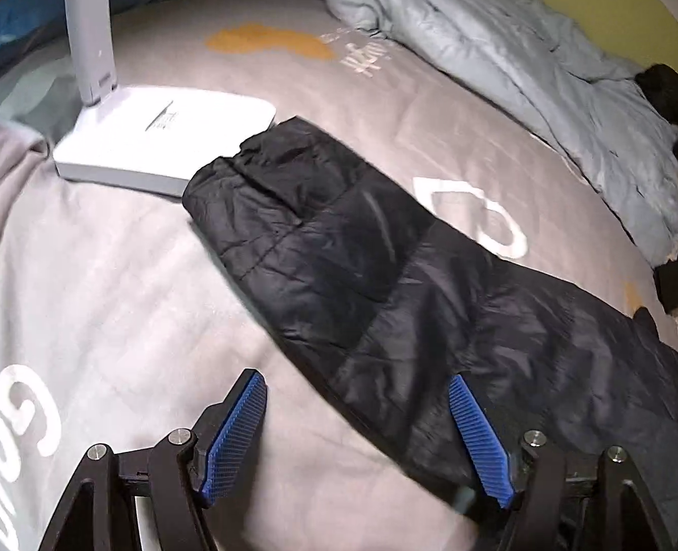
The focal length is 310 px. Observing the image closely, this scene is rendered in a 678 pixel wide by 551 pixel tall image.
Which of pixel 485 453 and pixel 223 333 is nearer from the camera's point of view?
pixel 485 453

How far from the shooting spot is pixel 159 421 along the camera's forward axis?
9.2 cm

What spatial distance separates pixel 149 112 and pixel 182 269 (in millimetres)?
98

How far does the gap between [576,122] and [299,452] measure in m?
0.589

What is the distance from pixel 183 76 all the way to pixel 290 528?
0.291 m

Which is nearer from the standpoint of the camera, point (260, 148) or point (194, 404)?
point (194, 404)

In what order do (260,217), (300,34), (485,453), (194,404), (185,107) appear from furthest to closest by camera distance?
(300,34)
(185,107)
(260,217)
(194,404)
(485,453)

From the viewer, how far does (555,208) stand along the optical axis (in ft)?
0.955

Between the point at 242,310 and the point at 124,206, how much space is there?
0.081 metres

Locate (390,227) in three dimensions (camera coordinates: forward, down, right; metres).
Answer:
(0.136, -0.021, 0.022)

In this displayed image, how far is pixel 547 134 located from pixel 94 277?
0.538m

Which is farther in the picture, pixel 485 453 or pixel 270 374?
pixel 270 374

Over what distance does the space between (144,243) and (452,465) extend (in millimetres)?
155

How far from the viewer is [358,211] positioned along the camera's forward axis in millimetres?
133

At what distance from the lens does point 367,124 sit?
0.225 m

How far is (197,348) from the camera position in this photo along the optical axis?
110 millimetres

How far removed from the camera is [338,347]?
10.7 centimetres

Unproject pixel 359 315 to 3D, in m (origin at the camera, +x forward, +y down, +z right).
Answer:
(0.115, 0.015, 0.008)

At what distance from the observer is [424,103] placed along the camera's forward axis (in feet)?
0.946

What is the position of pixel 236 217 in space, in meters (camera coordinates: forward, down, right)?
(0.118, -0.023, -0.041)

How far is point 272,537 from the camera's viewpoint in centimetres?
8.4

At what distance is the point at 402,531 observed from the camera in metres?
0.097

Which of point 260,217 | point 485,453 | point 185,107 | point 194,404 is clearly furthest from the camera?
point 185,107
